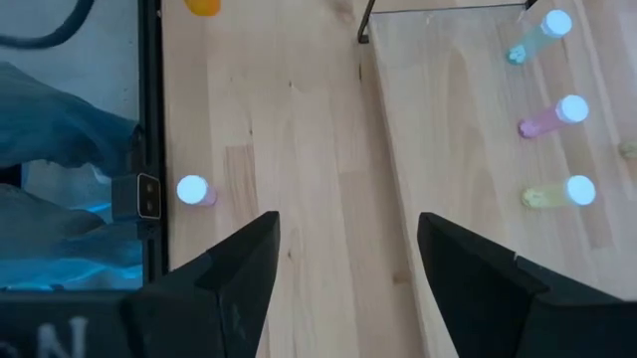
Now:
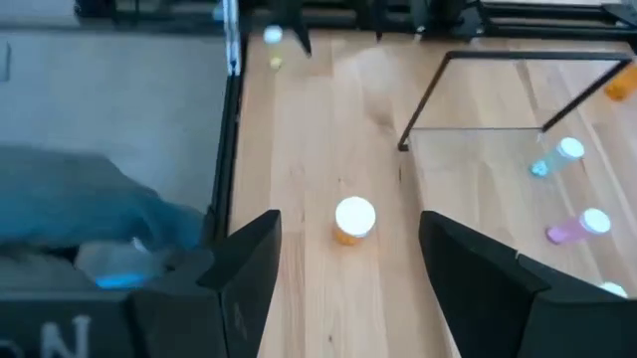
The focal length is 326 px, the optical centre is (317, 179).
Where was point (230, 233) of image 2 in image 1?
[169, 157]
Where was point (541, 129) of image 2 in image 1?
[525, 5]
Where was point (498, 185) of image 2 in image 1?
[470, 77]
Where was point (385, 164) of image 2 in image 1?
[343, 61]
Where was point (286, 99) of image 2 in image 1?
out of view
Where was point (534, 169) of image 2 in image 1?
[512, 55]
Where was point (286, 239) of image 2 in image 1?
[233, 157]
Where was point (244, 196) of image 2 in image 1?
[179, 112]
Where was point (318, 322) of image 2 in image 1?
hidden
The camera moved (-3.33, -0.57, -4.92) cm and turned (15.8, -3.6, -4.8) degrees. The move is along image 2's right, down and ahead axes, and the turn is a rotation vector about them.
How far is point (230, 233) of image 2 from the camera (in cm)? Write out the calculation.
Same point in image 1: (169, 157)
Lens distortion: small
Without the rotation = (169, 157) rotated by (-15.8, 3.6, 4.8) degrees = (190, 236)
Disparity in x = 190 - 230 = -40 px
Pixels from centre = 190 - 317 = -127 px
Depth = (focal length · move right - pixels from centre · move ahead) / disparity = (326 · (-3.33) - (-127) · (-4.92)) / (-40) = (-1085.58 - 624.84) / (-40) = -1710.42 / (-40) = 42.8 cm
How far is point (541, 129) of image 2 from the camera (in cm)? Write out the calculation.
Same point in image 1: (525, 5)
Lens distortion: small
Without the rotation = (525, 5) rotated by (-15.8, 3.6, 4.8) degrees = (543, 120)
Disparity in y = 120 - 129 = -9 px, too small to triangulate
Estimated depth ≈ 46.1 cm
